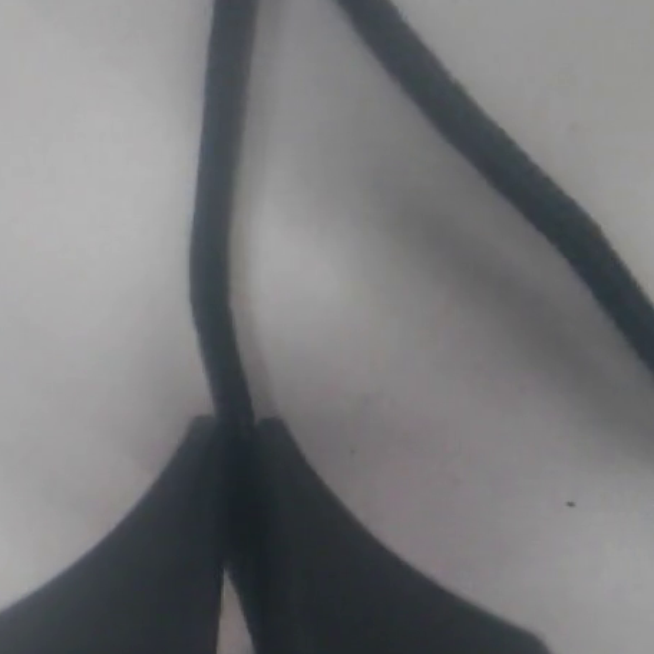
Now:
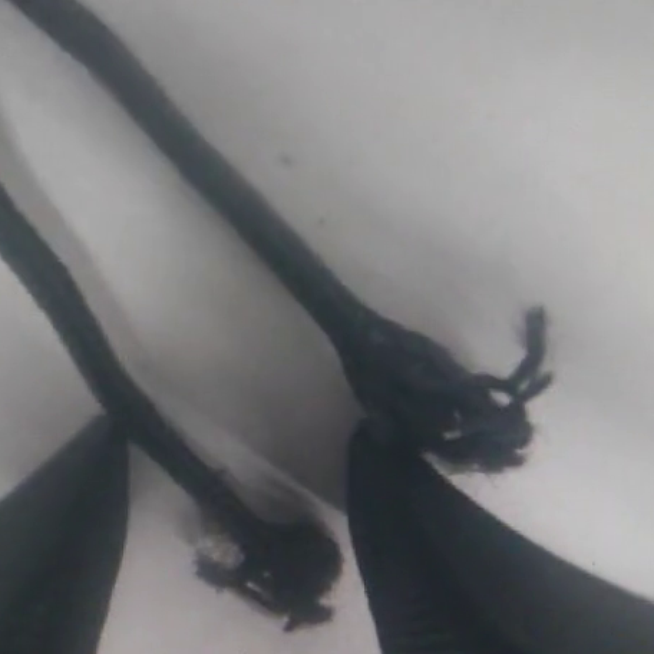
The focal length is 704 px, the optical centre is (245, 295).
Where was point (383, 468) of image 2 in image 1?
on the gripper
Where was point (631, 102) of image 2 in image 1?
out of view
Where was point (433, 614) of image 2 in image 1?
on the gripper
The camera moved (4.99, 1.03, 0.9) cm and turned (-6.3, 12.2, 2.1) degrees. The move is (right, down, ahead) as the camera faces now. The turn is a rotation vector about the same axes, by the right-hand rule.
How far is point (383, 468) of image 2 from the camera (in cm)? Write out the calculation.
Match in image 1: it moves with the camera, so can't triangulate
Depth ≈ 9.8 cm
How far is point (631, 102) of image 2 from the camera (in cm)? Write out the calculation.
Match in image 1: out of view, so can't triangulate
Depth ≈ 10.5 cm
